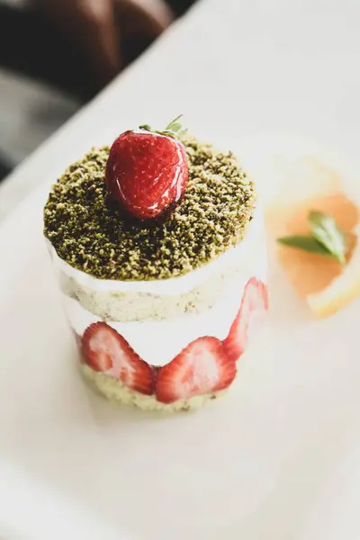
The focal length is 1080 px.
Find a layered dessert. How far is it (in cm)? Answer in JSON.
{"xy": [157, 267], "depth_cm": 31.6}
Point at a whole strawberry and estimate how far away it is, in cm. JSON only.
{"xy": [148, 170], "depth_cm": 31.8}
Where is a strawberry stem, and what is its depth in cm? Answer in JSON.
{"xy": [169, 129], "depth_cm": 33.4}
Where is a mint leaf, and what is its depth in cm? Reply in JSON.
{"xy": [304, 244], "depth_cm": 38.4}
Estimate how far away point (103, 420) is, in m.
0.351
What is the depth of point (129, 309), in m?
0.324
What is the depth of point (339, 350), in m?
0.366
